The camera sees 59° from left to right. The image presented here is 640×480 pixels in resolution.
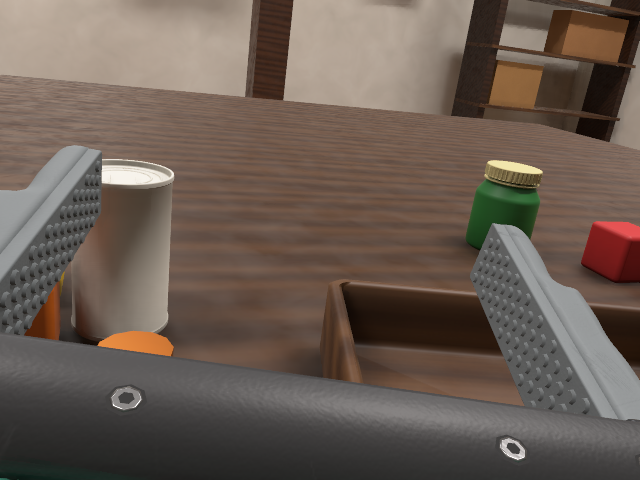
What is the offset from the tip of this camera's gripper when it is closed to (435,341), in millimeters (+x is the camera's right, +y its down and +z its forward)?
(81, 72, 202)

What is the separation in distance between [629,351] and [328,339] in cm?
21.0

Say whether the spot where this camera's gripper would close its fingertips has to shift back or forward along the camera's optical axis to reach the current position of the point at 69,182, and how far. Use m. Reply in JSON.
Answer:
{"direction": "back", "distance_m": 0.030}

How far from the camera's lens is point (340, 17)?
5.588m

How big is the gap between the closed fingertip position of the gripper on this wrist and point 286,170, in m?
0.684

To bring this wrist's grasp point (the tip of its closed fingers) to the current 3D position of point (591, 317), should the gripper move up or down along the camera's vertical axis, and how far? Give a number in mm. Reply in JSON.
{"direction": "down", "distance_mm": 25}

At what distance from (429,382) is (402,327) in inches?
1.65

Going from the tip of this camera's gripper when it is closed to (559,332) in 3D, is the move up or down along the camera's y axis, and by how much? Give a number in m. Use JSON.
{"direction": "down", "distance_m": 0.027}

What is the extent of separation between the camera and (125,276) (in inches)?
13.03

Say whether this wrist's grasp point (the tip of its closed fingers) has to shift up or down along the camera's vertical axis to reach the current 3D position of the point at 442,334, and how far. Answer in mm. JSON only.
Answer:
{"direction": "down", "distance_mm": 67}

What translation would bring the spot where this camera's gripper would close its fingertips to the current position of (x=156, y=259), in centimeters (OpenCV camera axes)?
(-9.2, 1.8, 17.7)

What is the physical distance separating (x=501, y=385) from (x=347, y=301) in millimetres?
104

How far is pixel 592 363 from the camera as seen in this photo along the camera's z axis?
4.59 inches

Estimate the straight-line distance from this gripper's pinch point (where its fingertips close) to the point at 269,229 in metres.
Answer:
0.417

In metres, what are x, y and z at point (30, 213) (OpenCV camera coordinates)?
(-0.061, -0.006, 0.119)

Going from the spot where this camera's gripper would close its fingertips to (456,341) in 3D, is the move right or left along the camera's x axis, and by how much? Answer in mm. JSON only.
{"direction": "right", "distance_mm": 94}

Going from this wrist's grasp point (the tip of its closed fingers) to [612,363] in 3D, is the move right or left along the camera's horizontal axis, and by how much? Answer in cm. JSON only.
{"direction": "right", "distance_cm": 6.7}

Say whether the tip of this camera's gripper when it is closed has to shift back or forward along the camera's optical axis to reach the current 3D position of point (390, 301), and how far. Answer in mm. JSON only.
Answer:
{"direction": "forward", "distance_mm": 190}

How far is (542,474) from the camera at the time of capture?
73mm

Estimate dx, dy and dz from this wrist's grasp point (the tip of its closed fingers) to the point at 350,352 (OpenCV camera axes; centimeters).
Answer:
(2.1, 6.0, 10.6)
